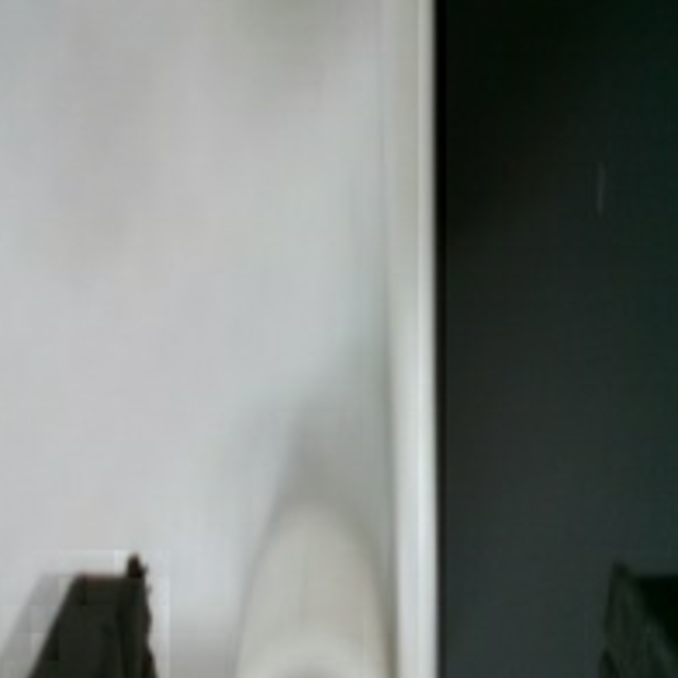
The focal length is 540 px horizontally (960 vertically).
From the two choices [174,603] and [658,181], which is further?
[174,603]

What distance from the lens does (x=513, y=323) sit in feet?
0.432

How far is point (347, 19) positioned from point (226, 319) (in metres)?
0.048

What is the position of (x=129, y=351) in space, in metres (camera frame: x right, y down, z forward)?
(-0.051, 0.002, 0.133)

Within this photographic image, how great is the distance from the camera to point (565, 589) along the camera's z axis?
0.145 m

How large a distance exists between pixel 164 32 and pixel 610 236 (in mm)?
104

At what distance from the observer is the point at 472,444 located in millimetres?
138

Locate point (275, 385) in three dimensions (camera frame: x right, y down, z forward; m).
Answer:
(-0.016, 0.006, 0.134)

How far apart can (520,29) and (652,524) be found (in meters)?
0.080

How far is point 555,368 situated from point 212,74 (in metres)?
0.090

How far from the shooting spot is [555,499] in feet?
0.460

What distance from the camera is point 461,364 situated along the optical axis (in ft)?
0.439

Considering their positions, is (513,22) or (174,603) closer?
(513,22)

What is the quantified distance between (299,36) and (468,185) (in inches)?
1.68

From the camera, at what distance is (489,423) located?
137mm

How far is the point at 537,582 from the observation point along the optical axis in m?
0.145

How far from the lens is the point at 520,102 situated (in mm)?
122

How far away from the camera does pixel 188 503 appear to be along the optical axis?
141 mm

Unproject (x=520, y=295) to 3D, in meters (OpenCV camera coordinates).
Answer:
(0.043, -0.006, 0.130)

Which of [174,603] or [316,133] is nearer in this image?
[316,133]

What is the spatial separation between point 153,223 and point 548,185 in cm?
9.1
